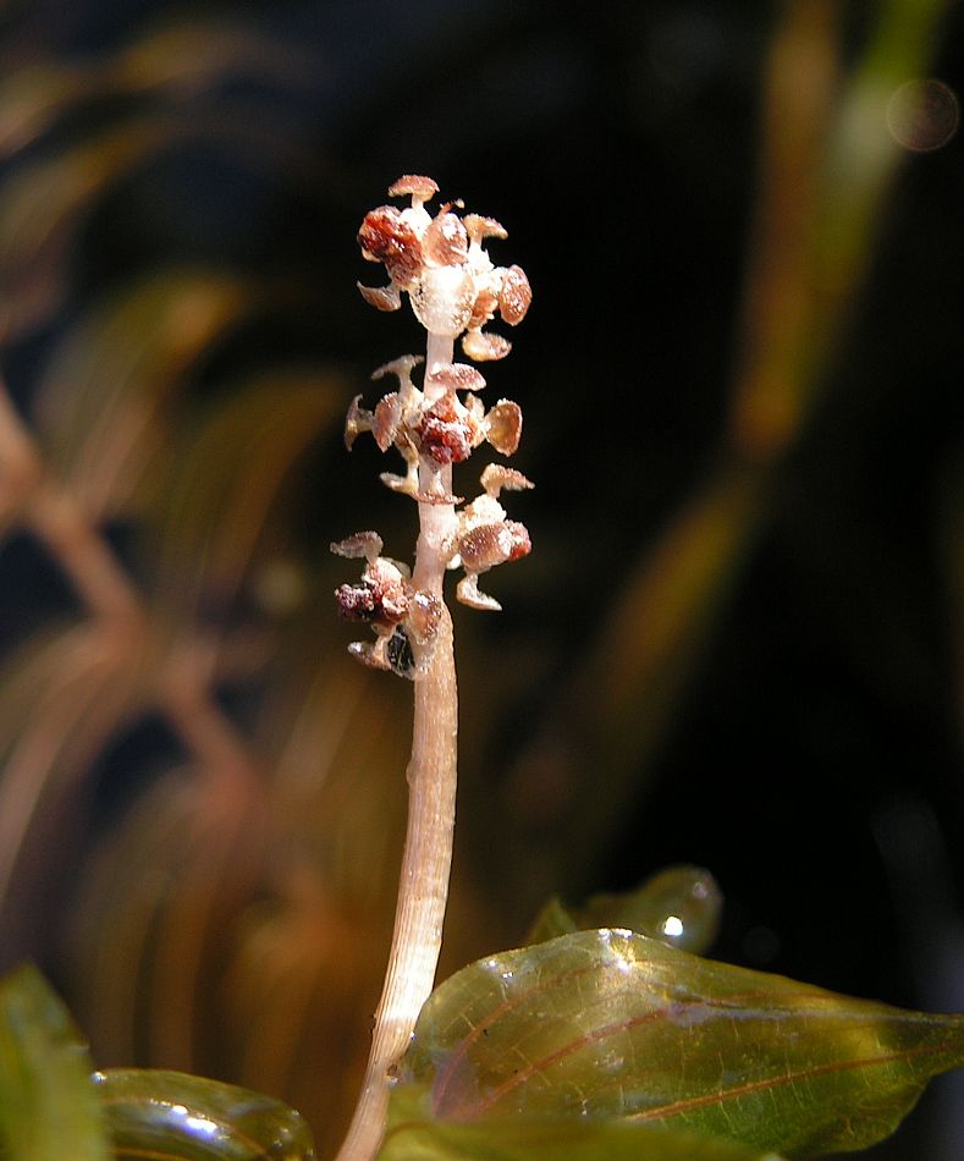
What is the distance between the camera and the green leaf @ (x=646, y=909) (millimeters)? roughly 84 millimeters
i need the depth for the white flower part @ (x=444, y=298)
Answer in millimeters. roughly 71 millimeters
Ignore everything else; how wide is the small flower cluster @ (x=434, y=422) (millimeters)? roughly 7 millimeters
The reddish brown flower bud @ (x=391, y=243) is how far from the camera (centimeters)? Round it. roughly 7 centimeters
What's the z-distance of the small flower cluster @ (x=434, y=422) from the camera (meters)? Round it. roughly 0.07 meters
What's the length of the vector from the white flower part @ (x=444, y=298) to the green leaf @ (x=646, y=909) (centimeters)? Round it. roughly 3 centimeters
